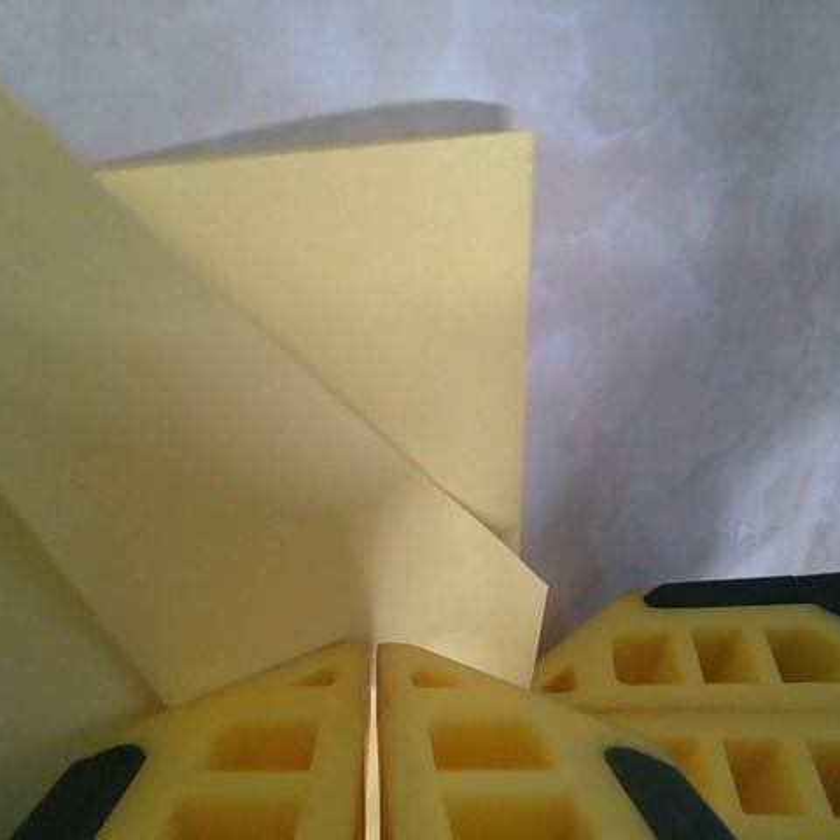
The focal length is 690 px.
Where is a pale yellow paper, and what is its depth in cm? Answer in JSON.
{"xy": [231, 520], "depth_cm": 7.4}
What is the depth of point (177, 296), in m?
0.064
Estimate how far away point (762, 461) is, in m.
0.187
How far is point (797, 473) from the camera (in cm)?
21.2
